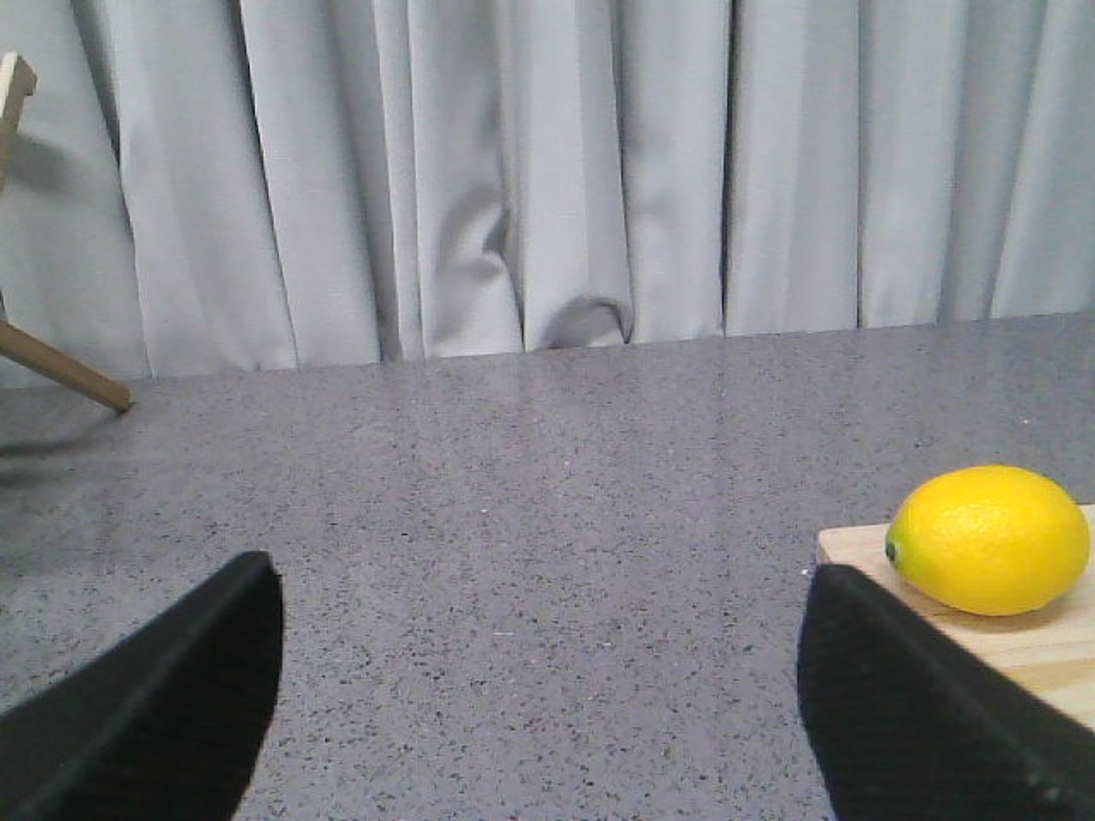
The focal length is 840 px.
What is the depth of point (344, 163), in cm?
68.7
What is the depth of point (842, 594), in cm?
10.4
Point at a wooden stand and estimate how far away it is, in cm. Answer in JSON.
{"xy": [21, 346], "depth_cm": 56.3}
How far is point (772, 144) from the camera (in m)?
0.68
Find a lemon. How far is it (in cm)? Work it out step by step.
Pixel: (989, 539)
Opposite edges: (987, 466), (987, 614)
Size in pixels = 614 - 466 = 148 px
Physical size ≈ 6.4 cm
Distance = focal length × physical size / size in pixels = 840 × 6.4 / 148 = 36.3 cm
